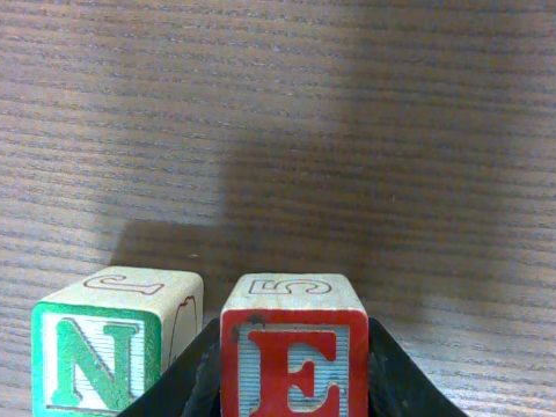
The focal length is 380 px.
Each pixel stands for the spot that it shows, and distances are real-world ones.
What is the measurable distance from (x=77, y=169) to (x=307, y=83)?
0.229ft

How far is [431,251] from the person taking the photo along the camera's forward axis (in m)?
0.102

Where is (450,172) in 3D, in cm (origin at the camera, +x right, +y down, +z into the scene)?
(4.6, -1.0, 9.9)

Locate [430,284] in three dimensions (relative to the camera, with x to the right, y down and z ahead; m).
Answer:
(0.042, 0.021, 0.103)

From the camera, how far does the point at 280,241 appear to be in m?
0.106

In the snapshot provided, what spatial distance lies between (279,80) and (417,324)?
78 mm

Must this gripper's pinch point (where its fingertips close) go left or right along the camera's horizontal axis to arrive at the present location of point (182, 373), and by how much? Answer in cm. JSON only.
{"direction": "left", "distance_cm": 1.9}

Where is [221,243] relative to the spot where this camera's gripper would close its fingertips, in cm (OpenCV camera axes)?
(-1.7, -2.4, 1.2)

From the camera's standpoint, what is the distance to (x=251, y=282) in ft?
0.316

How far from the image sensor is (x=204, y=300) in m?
0.109

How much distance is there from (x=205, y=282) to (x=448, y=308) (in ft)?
0.226

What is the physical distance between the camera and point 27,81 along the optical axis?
0.108 metres

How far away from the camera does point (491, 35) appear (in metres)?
0.095

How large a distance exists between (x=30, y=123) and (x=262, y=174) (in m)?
0.069

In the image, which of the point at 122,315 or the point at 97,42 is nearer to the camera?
the point at 122,315

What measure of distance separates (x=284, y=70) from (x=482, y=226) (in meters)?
0.068

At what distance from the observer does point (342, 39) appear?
0.098m

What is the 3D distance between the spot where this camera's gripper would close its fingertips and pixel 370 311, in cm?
2.7

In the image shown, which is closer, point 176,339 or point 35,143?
point 176,339

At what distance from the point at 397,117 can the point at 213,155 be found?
51mm

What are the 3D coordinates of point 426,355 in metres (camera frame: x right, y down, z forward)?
(0.042, 0.042, 0.105)

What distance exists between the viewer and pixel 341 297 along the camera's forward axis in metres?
0.084

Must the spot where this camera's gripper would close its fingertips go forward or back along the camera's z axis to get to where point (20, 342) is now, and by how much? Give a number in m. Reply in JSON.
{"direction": "forward", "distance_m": 0.021}

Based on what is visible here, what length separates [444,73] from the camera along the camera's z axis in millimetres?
97

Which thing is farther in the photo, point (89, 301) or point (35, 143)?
point (35, 143)
